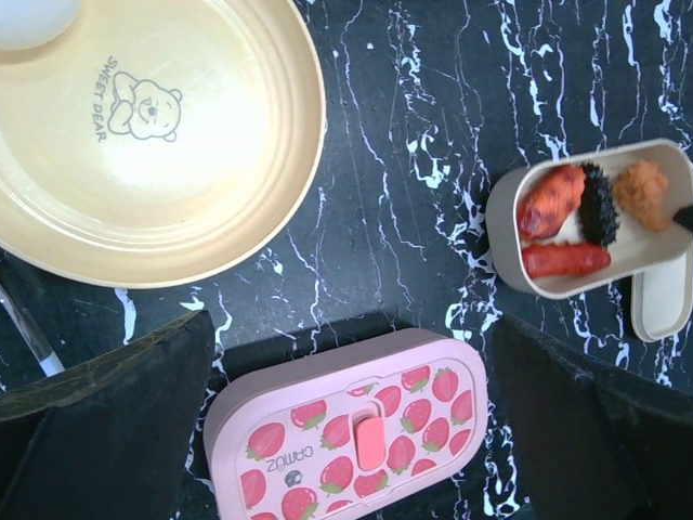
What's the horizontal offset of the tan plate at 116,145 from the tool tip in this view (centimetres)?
left by 13
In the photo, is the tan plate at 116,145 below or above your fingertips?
above
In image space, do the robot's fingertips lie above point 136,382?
yes
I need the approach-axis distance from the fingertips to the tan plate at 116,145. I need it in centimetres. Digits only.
13
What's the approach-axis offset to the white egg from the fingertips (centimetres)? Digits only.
14
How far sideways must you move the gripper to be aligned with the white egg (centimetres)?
left by 17
